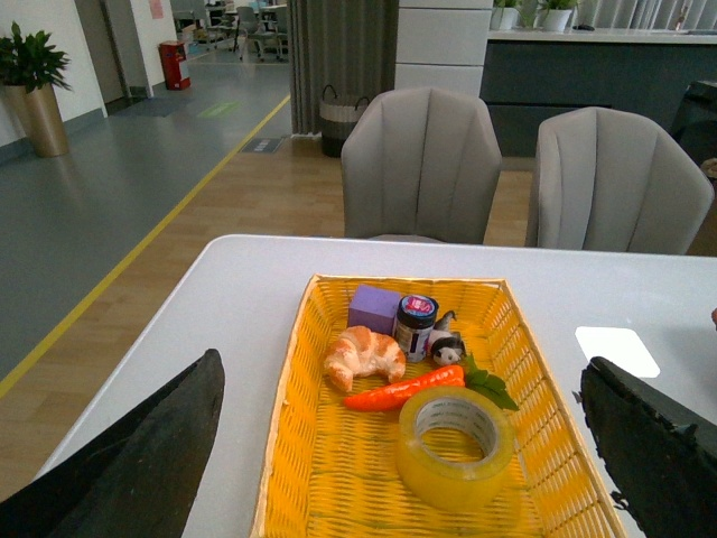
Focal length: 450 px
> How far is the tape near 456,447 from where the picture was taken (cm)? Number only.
47.0
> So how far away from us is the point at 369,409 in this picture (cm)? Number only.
49.9
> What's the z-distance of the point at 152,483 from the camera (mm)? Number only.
73
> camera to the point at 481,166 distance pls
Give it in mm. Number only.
1126
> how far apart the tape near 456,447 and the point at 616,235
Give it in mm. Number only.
952
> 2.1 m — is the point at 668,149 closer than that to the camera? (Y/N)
Y
